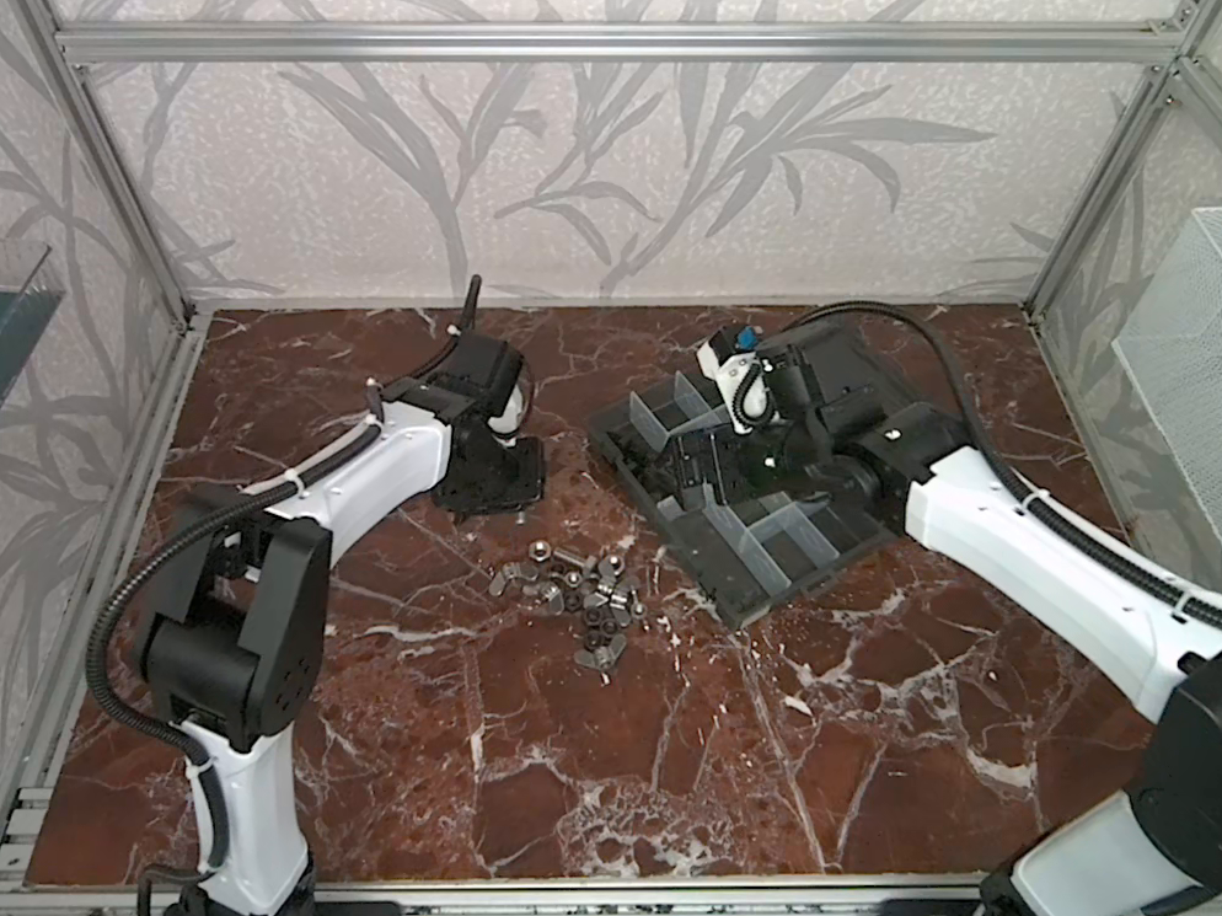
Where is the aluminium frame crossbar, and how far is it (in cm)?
(1075, 43), 96.5 cm
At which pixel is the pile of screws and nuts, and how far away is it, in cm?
(591, 589), 96.1 cm
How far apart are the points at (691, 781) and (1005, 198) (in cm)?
81.7
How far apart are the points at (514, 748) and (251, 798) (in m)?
0.343
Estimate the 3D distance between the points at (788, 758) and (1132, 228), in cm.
76.5
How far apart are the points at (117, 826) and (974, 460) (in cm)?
79.9
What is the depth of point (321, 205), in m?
1.157
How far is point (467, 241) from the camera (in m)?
1.208
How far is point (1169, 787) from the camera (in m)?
0.463
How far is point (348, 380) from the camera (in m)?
1.159
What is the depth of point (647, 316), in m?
1.234
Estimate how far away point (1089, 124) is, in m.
1.075
